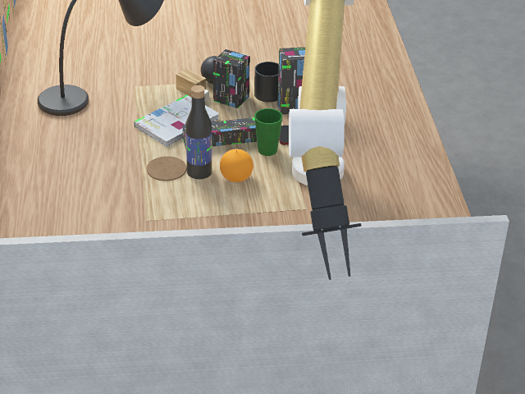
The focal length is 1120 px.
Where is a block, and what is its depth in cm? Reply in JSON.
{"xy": [189, 80], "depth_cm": 288.4}
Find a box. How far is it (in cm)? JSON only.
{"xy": [231, 78], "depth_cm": 282.0}
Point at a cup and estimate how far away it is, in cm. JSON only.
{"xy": [267, 130], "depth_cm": 264.9}
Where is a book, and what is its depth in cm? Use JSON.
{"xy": [169, 121], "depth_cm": 278.7}
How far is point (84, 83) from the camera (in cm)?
295.1
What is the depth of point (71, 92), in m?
2.881
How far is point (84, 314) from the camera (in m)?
2.335
